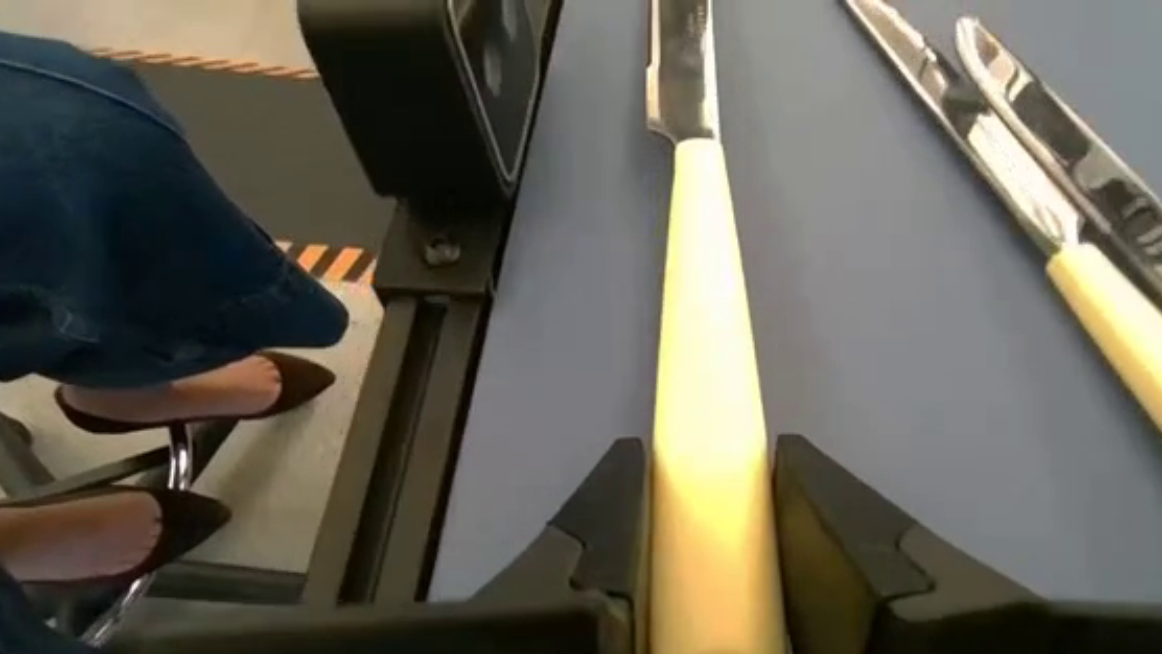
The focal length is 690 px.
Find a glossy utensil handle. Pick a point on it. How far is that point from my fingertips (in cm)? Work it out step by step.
Where the fingertips would meet: at (708, 490), depth ≈ 10.9 cm
Glossy utensil handle: at (719, 640), depth ≈ 8.7 cm
Ahead = object depth - fingertip depth = 8.7 - 10.9 = -2.2 cm
Right of the fingertips ≈ -0.1 cm
Down from the fingertips ≈ 1.6 cm
Straight-line distance = √(ahead² + right² + down²) = √((-2.2)² + (-0.1)² + 1.6²) = 2.7 cm
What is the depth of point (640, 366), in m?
0.141
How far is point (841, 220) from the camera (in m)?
0.160
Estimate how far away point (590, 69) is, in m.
0.189
